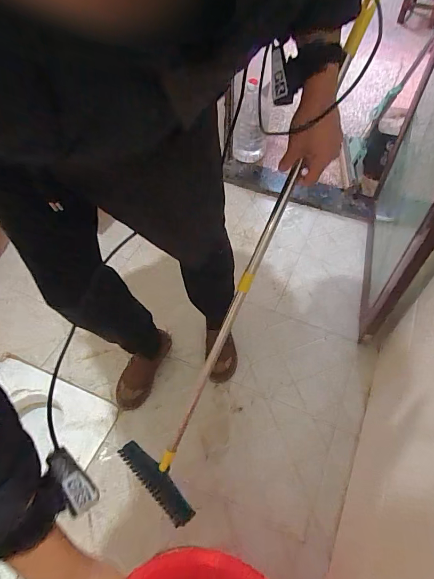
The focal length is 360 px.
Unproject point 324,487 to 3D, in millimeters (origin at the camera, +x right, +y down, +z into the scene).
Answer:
(283, 520, 895)

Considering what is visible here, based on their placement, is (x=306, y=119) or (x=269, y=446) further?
(x=269, y=446)

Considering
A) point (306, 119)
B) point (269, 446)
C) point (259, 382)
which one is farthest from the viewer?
point (259, 382)

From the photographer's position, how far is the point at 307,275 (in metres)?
1.318

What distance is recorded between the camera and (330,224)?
4.685 feet

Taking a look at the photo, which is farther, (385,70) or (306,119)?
(385,70)

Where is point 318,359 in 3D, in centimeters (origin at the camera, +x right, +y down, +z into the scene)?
(32.8, 22.8, 111.9)

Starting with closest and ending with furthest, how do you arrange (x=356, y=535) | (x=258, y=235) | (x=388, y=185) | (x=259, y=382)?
(x=356, y=535) < (x=259, y=382) < (x=388, y=185) < (x=258, y=235)

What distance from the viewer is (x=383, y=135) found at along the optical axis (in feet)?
4.809

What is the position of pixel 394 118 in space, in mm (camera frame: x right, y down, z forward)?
(730, -700, 1451)

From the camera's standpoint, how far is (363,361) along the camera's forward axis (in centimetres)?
108.0

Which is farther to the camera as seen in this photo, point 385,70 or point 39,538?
point 385,70

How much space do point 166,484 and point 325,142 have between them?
74.5cm

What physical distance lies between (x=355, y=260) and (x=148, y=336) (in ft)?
2.675

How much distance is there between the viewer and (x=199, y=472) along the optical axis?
92.3 centimetres

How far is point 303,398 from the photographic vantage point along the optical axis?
1.056 meters

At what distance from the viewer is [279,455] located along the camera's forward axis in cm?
96.5

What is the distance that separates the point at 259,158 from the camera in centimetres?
166.0

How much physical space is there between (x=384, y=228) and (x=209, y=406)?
0.803 meters

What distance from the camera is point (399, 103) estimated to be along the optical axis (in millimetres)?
1425

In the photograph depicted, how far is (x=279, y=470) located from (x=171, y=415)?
344 mm

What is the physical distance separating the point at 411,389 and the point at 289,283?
0.675m

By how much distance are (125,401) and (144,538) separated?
1.115ft
